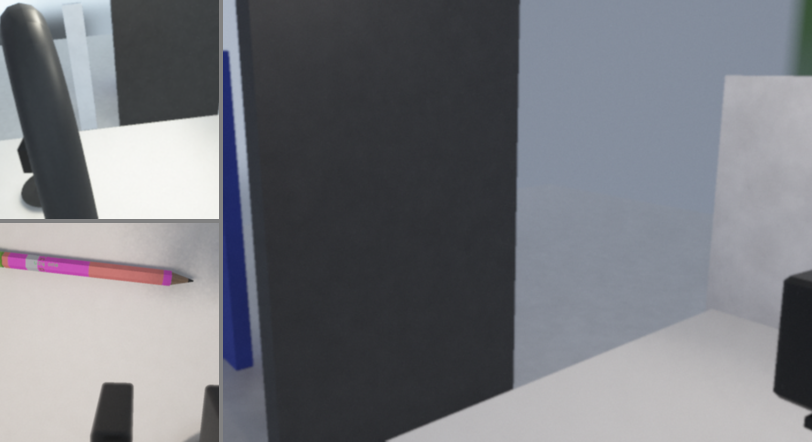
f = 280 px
Which is further into the scene, pixel (72, 349) or the pencil near (81, 268)? Tell me briefly. The farther one is pixel (72, 349).
Please compare pixel (87, 439) and pixel (191, 263) and say which is nearer to the camera. Tell me briefly. Pixel (191, 263) is closest.
Work out how far pixel (201, 309) is from the camera's viewpoint. Use mm. Tell me briefly. It's about 191 mm away.
